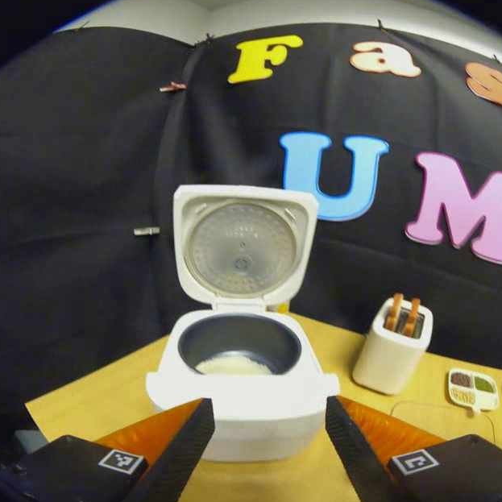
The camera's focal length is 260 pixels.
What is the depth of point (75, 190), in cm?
59.8
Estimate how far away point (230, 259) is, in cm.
45.1
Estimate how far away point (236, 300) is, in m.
0.496
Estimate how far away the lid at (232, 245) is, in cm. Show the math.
Physical span ≈ 23.6 cm
Opposite edges: (175, 245), (311, 245)
Span in pixels = 311 - 175 = 136 px
Depth = focal length * physical span / span in pixels = 260 * 23.6 / 136 = 45.1 cm
